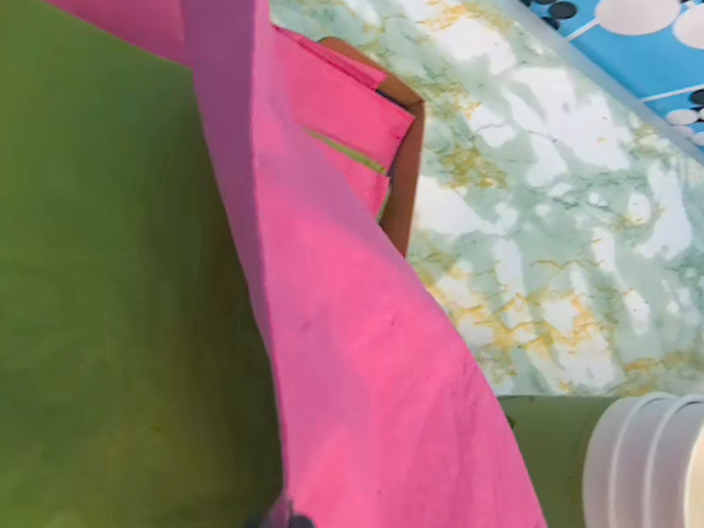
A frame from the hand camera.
* **camera-to-surface at (602, 296) distance (centimeters):** 53
* **the surface at (602, 296) / the surface at (495, 306) distance (centimeters):** 11
* **depth of the surface at (630, 234) (centimeters):** 55
